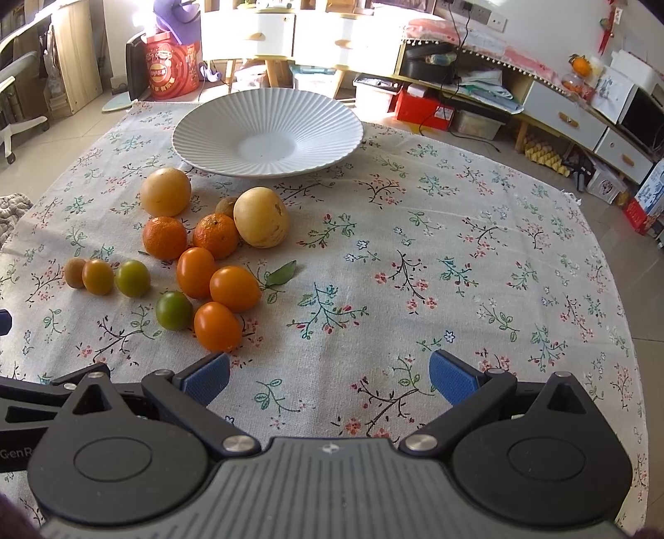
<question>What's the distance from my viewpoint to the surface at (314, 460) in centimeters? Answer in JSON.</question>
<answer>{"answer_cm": 5.1}</answer>
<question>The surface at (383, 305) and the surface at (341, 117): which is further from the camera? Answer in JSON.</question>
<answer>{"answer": "surface at (341, 117)"}</answer>
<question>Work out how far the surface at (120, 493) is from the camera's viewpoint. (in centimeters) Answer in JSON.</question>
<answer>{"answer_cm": 3.4}</answer>
